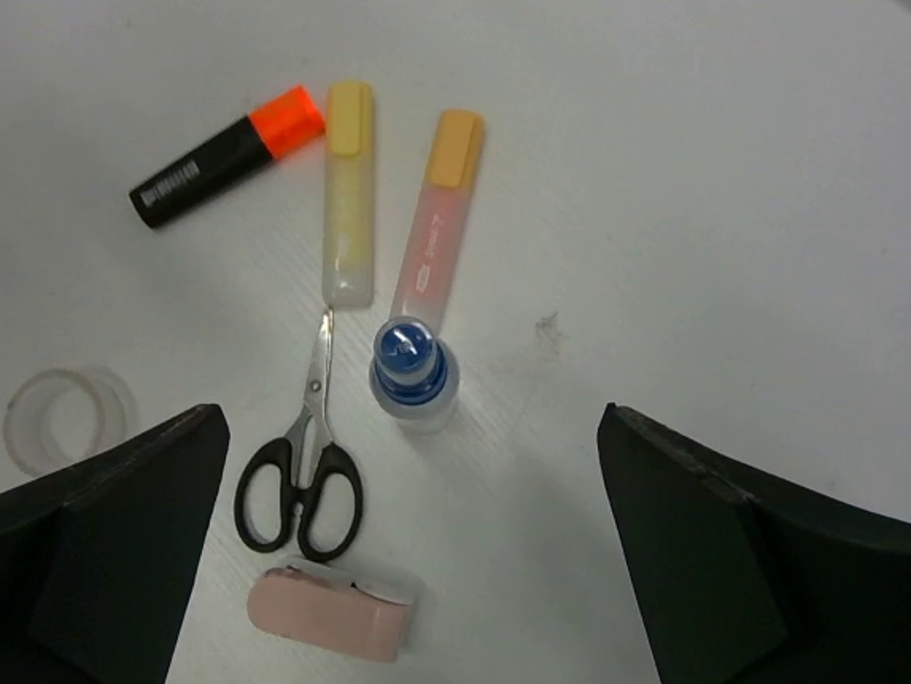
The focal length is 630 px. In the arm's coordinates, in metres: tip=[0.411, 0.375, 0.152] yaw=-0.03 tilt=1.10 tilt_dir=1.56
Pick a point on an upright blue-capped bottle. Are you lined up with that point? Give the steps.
Upright blue-capped bottle: pixel (410, 369)
Where the gripper would land if lowered straight down: (425, 452)
Error right in the picture ~ 0.001 m
Error up in the picture ~ 0.016 m
Picture right, in the arm's axes = (cos(yaw), sin(yaw)) = (cos(-0.03), sin(-0.03)) = (1.000, -0.030)
Picture up, in the arm's axes = (-sin(yaw), cos(yaw)) = (0.030, 1.000)
Move = error right * picture right + error up * picture up = 0.001 * (1.000, -0.030) + 0.016 * (0.030, 1.000) = (0.001, 0.016) m
New position = tip + move = (0.411, 0.375) + (0.001, 0.016) = (0.412, 0.391) m
Length of the move = sqrt(0.001**2 + 0.016**2) = 0.016 m
Lined up (within 0.02 m)? 0.016 < 0.02, so yes
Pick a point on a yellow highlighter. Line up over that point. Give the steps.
Yellow highlighter: pixel (352, 191)
Where the gripper would land if lowered straight down: (425, 452)
Error right in the picture ~ -0.035 m
Error up in the picture ~ 0.125 m
Picture right, in the arm's axes = (cos(yaw), sin(yaw)) = (cos(-0.03), sin(-0.03)) = (1.000, -0.030)
Picture up, in the arm's axes = (-sin(yaw), cos(yaw)) = (0.030, 1.000)
Move = error right * picture right + error up * picture up = -0.035 * (1.000, -0.030) + 0.125 * (0.030, 1.000) = (-0.031, 0.126) m
New position = tip + move = (0.411, 0.375) + (-0.031, 0.126) = (0.380, 0.501) m
Length of the move = sqrt((-0.031)**2 + 0.126**2) = 0.130 m
Already lined up (within 0.02 m)? 0.130 >= 0.02, so no
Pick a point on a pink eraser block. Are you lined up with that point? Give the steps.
Pink eraser block: pixel (336, 611)
Where the gripper would land if lowered straight down: (425, 452)
Error right in the picture ~ -0.034 m
Error up in the picture ~ -0.063 m
Picture right, in the arm's axes = (cos(yaw), sin(yaw)) = (cos(-0.03), sin(-0.03)) = (1.000, -0.030)
Picture up, in the arm's axes = (-sin(yaw), cos(yaw)) = (0.030, 1.000)
Move = error right * picture right + error up * picture up = -0.034 * (1.000, -0.030) + (-0.063) * (0.030, 1.000) = (-0.036, -0.062) m
New position = tip + move = (0.411, 0.375) + (-0.036, -0.062) = (0.375, 0.313) m
Length of the move = sqrt((-0.036)**2 + (-0.062)**2) = 0.072 m
Lined up (within 0.02 m)? 0.072 >= 0.02, so no
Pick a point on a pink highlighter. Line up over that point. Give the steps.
Pink highlighter: pixel (441, 215)
Where the gripper would land if lowered straight down: (425, 452)
Error right in the picture ~ 0.009 m
Error up in the picture ~ 0.111 m
Picture right, in the arm's axes = (cos(yaw), sin(yaw)) = (cos(-0.03), sin(-0.03)) = (1.000, -0.030)
Picture up, in the arm's axes = (-sin(yaw), cos(yaw)) = (0.030, 1.000)
Move = error right * picture right + error up * picture up = 0.009 * (1.000, -0.030) + 0.111 * (0.030, 1.000) = (0.012, 0.111) m
New position = tip + move = (0.411, 0.375) + (0.012, 0.111) = (0.423, 0.486) m
Length of the move = sqrt(0.012**2 + 0.111**2) = 0.112 m
Already lined up (within 0.02 m)? 0.112 >= 0.02, so no
